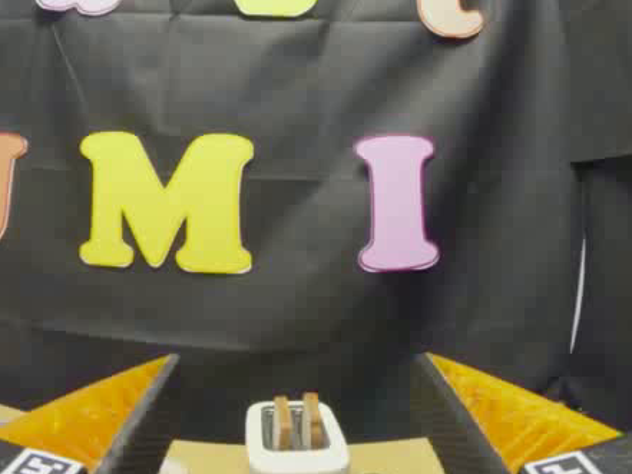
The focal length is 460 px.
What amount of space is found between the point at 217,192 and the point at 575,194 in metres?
0.72

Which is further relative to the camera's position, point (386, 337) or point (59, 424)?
point (386, 337)

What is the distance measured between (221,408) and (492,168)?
772 millimetres

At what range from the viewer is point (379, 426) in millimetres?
895

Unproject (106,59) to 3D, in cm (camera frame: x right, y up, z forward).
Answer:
(-44.5, 41.1, 83.0)

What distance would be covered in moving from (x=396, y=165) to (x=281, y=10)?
1.513 feet

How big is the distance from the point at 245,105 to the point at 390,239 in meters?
0.42

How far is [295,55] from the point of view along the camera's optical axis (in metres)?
0.89

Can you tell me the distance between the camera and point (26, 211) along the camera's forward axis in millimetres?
813

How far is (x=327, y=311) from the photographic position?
87.3cm

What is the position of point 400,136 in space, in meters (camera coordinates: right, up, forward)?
(0.167, 0.222, 0.876)

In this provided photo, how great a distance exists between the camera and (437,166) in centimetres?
88.0

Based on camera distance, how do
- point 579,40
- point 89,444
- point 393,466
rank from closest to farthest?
point 89,444 < point 393,466 < point 579,40

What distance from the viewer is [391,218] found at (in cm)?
87.5

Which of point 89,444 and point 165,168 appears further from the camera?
point 165,168

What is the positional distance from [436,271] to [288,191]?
342mm

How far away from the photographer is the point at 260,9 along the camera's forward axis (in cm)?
87.8

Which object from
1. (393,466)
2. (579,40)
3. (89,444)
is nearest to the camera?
(89,444)

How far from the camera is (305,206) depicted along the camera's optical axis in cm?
88.0

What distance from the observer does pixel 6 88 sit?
800mm

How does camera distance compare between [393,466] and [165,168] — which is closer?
[393,466]

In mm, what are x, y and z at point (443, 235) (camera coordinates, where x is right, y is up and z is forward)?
(250, -2, 890)

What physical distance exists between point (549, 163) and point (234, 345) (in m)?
0.74
